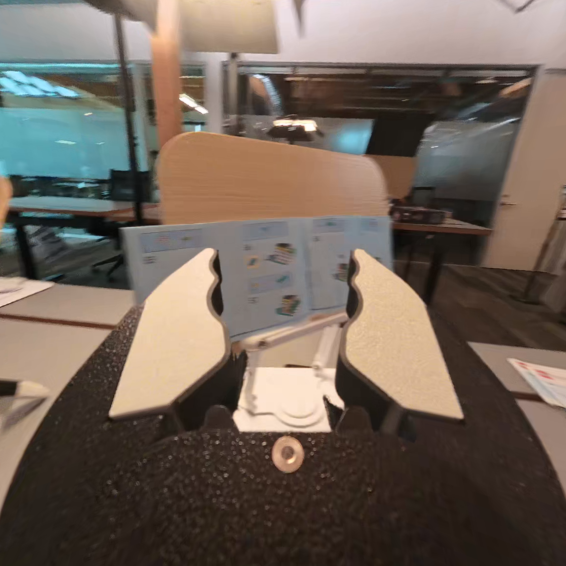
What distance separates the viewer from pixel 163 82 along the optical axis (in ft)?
7.283

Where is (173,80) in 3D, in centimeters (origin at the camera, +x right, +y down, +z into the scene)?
(-94.7, -177.0, 222.0)

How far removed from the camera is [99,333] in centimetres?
50.4

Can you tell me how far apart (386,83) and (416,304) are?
4.160 meters

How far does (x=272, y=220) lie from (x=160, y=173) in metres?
0.119

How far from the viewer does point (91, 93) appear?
388.6cm

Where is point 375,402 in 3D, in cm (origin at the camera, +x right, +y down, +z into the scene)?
(2.3, 2.9, 6.8)

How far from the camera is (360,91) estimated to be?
10.723ft

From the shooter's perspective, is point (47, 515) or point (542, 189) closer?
point (47, 515)

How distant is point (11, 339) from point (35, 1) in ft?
14.226

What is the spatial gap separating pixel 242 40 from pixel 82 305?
62.8cm

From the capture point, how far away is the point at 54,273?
2789 mm

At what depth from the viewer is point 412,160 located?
1444 mm

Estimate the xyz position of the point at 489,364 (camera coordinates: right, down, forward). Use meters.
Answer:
(0.425, 0.163, 0.553)

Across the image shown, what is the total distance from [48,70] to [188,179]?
18.839 ft

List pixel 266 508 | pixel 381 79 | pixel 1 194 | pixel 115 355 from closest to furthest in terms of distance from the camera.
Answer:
pixel 266 508 → pixel 115 355 → pixel 1 194 → pixel 381 79

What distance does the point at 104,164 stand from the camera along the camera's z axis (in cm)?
402.9

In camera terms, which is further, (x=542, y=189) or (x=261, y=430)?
(x=542, y=189)

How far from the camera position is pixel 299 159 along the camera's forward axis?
32.4 cm

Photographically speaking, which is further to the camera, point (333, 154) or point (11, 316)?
point (11, 316)

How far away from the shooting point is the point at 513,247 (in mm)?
3638

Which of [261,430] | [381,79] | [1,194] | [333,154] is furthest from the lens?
[381,79]

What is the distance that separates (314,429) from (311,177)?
345 millimetres
